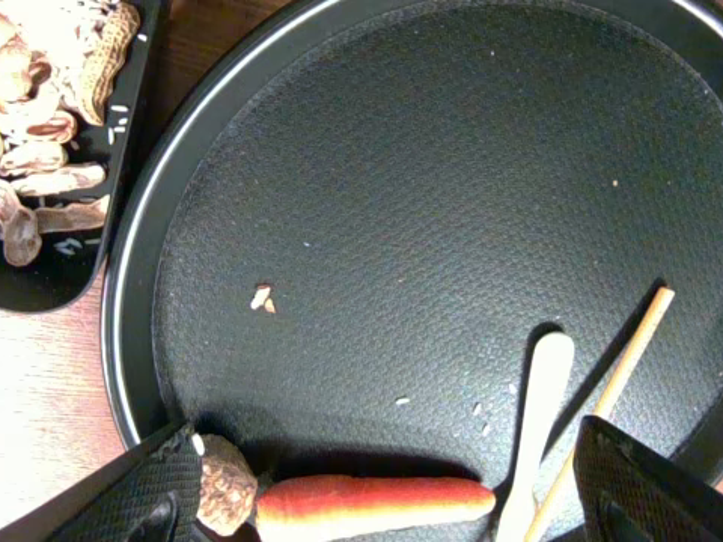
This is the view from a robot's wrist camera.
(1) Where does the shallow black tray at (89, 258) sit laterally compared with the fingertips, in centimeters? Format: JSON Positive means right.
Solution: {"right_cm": -12.7}
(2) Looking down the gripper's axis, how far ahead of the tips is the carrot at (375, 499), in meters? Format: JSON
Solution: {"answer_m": 0.103}
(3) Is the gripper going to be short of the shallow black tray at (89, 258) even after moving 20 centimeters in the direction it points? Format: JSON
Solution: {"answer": false}
